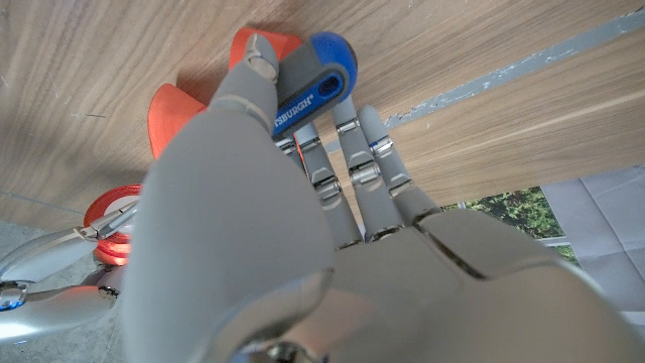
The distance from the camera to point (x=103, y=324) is 647 millimeters.
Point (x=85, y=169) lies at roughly 353 millimeters from the camera.
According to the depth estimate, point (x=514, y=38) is 183 millimeters from the camera.
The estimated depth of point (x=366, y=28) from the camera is 178 millimeters.
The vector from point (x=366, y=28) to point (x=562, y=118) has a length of 252 millimeters.
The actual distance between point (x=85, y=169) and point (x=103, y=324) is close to 548 millimeters.
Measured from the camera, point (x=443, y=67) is 203 millimeters away.
